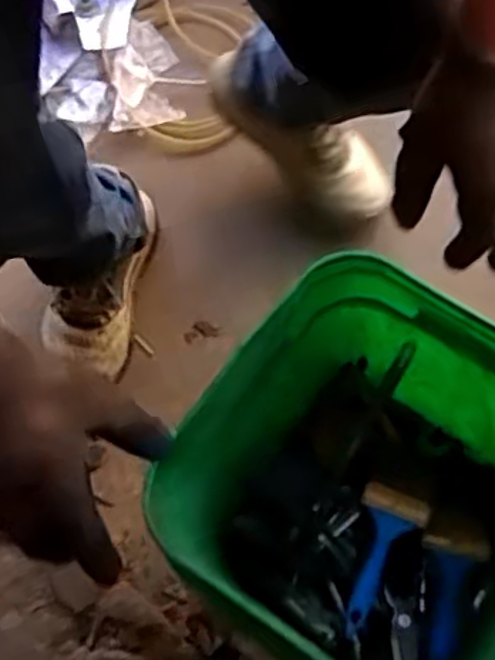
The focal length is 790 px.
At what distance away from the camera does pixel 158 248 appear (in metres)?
1.05

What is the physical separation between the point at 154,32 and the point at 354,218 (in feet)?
1.44

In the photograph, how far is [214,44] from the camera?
1.17 meters

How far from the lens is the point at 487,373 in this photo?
733mm

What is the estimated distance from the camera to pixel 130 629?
876 mm

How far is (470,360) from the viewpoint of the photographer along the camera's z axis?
0.73 meters

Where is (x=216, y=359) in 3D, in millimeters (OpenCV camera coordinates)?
(-36, 34, 1026)

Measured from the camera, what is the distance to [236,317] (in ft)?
3.33

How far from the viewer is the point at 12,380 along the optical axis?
15.98 inches

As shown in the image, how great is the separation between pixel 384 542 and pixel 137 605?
28.2 centimetres

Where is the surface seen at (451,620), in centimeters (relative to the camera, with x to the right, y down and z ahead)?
(21.5, 30.0, 83.3)

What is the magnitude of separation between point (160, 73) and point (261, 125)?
0.25m

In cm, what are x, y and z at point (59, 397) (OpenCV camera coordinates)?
(-9.5, 3.3, 42.2)

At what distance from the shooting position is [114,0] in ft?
3.84

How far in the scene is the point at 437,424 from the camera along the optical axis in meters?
0.90
